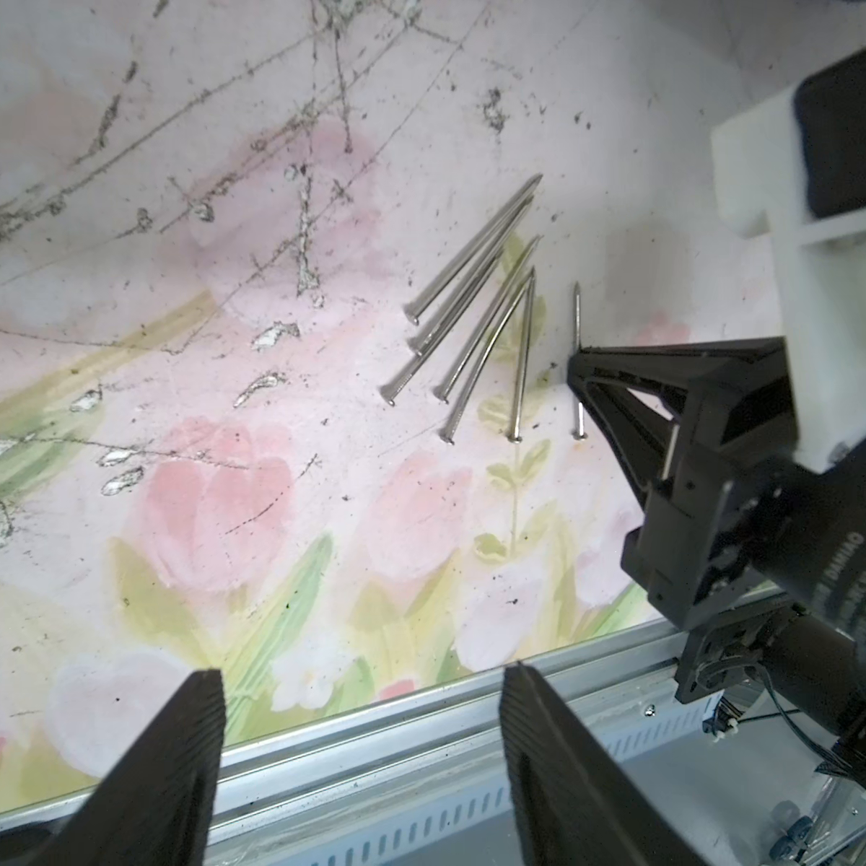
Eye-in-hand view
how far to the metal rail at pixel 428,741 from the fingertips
My estimate: 23.8 centimetres.
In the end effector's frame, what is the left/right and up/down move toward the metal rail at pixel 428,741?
It's 4.0 centimetres right and 20.4 centimetres down.
